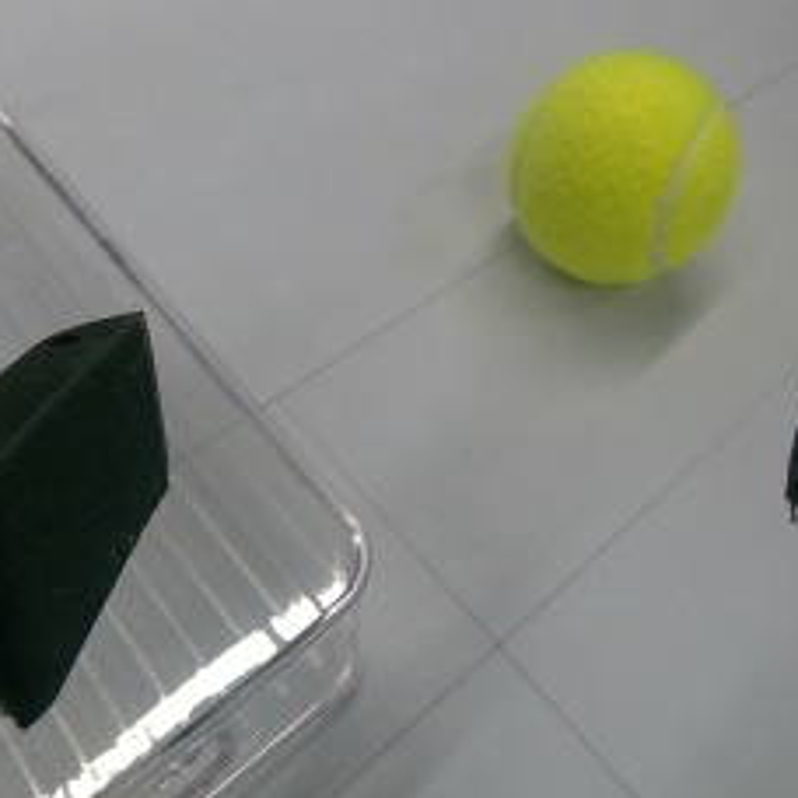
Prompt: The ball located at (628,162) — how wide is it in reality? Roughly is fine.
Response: 6 centimetres

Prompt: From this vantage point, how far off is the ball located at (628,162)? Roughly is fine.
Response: 20 centimetres

